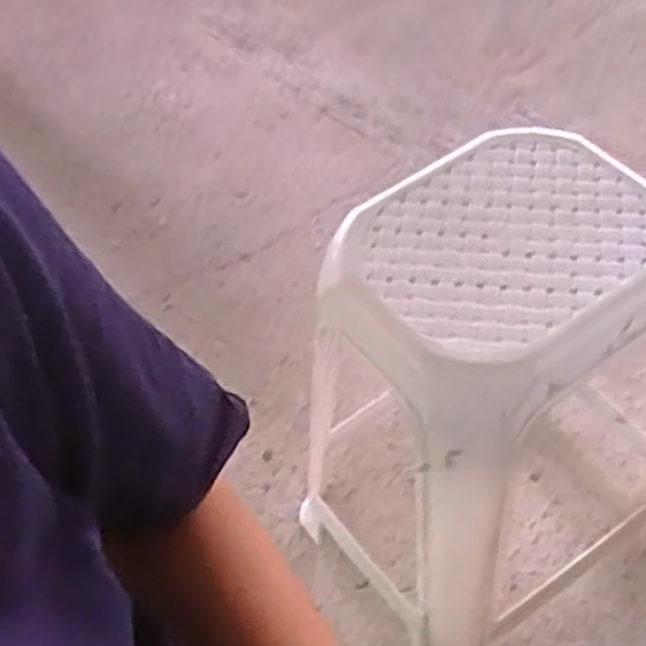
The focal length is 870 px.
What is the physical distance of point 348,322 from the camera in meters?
0.793

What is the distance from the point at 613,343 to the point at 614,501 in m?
0.497

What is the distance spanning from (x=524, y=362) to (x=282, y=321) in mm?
852

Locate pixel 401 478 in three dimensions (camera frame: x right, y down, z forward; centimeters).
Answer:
(11.7, 23.1, 127.0)

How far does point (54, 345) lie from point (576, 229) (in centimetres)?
63.2

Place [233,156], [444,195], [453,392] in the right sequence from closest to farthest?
1. [453,392]
2. [444,195]
3. [233,156]

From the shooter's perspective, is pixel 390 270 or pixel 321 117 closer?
pixel 390 270

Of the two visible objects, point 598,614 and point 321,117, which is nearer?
point 598,614

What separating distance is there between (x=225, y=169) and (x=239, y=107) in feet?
0.378

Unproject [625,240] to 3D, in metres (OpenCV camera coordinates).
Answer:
(0.268, -0.072, 0.773)

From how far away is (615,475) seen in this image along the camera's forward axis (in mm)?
1234

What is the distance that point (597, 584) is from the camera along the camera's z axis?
1114mm

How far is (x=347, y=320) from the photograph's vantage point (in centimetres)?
79.3

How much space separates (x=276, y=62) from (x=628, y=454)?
3.392 ft

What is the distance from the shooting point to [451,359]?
0.732m

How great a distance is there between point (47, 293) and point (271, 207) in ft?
4.559

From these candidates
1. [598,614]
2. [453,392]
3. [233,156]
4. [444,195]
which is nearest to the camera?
[453,392]

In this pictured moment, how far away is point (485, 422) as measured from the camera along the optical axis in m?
0.742

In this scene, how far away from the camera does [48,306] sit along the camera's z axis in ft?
0.795

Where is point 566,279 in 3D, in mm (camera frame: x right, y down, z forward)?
(211, -37, 758)

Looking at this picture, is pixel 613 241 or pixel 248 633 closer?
pixel 248 633

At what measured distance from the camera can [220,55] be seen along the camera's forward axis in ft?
5.623

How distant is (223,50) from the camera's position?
1.704 metres
